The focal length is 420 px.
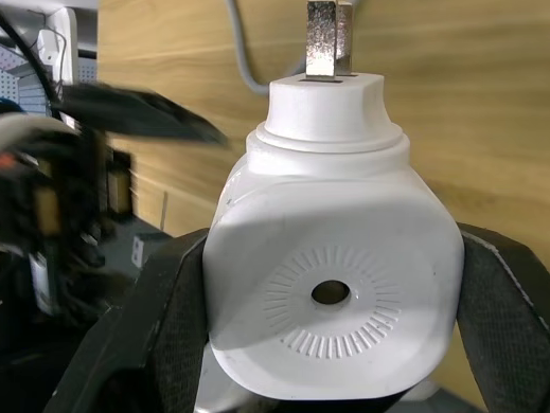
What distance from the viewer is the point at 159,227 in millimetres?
502

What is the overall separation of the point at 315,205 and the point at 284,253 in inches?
0.49

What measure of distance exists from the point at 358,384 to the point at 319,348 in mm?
12

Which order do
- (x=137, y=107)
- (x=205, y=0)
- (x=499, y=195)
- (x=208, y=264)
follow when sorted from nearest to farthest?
(x=208, y=264)
(x=137, y=107)
(x=499, y=195)
(x=205, y=0)

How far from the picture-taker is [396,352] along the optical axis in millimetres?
92

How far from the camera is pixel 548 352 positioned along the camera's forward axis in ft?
0.191

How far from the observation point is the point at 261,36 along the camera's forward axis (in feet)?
1.112

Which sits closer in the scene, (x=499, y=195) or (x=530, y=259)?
(x=530, y=259)

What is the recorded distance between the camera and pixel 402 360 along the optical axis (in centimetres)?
9.2

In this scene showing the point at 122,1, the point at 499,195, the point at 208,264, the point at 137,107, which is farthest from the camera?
the point at 122,1

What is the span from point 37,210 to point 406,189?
149 millimetres

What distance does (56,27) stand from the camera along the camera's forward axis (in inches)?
33.04

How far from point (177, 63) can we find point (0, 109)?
278 mm

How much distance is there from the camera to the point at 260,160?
0.087 m

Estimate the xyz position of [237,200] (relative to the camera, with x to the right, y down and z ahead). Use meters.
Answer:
(-0.007, -0.001, 0.084)

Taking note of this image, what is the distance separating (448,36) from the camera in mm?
224

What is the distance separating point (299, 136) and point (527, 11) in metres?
0.185

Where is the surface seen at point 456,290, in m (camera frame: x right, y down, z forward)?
(0.039, 0.018, 0.087)

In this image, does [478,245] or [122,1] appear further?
[122,1]

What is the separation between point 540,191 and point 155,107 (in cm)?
18.4

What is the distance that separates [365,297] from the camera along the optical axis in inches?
3.52

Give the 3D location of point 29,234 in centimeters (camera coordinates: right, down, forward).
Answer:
(-10.0, 1.1, 17.0)

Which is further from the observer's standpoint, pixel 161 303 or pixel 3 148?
pixel 3 148
